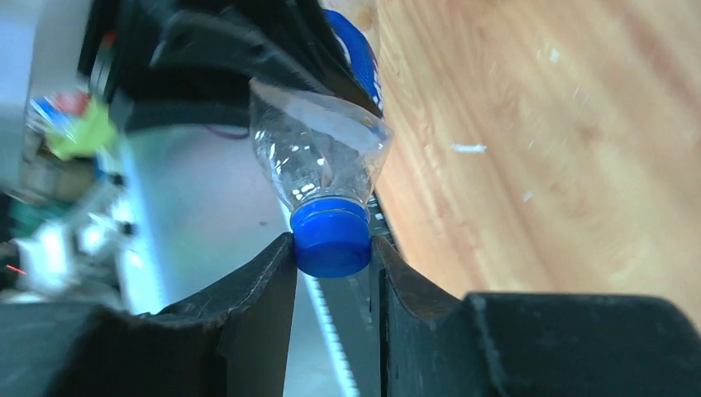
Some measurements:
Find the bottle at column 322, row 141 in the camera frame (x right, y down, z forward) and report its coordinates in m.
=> (-0.010, -0.022, 0.142)
